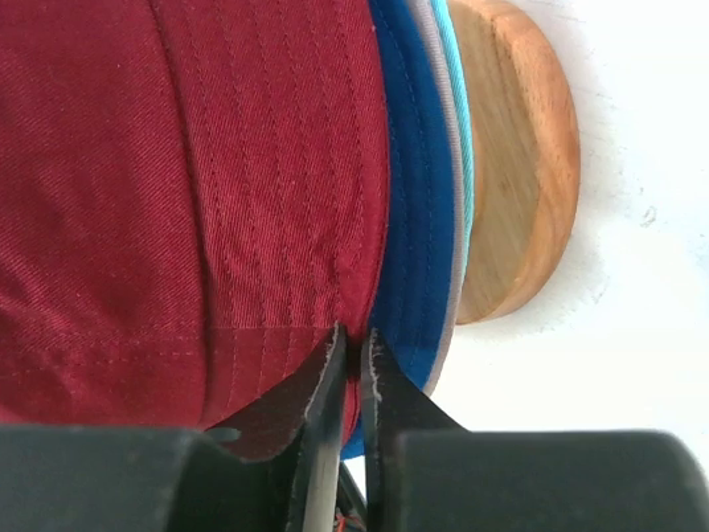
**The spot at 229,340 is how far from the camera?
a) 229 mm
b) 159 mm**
b)

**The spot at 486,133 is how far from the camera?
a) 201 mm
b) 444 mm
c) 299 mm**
a)

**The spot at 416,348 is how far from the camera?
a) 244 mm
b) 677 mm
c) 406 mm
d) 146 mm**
d)

